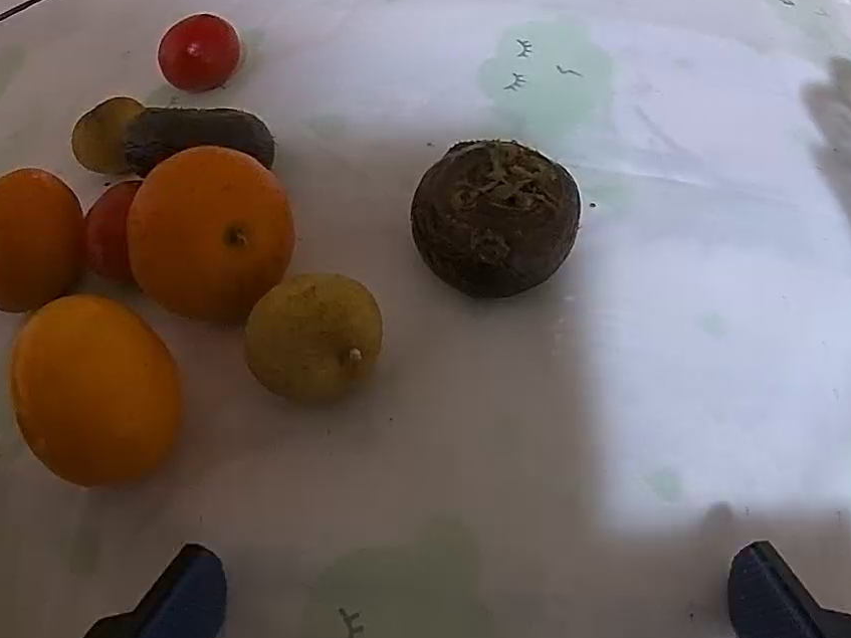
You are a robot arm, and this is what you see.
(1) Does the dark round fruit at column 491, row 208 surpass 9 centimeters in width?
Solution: No.
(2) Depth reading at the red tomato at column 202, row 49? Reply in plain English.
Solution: It's about 17.4 centimeters away.
